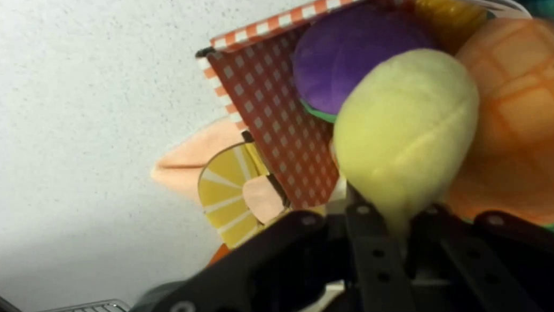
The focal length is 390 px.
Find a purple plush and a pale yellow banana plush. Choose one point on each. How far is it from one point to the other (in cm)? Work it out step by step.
Purple plush: at (345, 59), depth ≈ 20.2 cm
Pale yellow banana plush: at (407, 123), depth ≈ 13.1 cm
Gap across the image ≈ 3.9 cm
Depth gap = 20.2 - 13.1 = 7.1 cm
Straight-line distance = sqrt(gap across the image^2 + depth gap^2) = sqrt(3.9^2 + 7.1^2) = 8.1 cm
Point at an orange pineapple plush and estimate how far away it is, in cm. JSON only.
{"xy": [547, 117], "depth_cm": 14.0}
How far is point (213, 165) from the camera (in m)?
0.20
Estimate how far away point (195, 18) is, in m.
0.27
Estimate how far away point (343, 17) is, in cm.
21.2
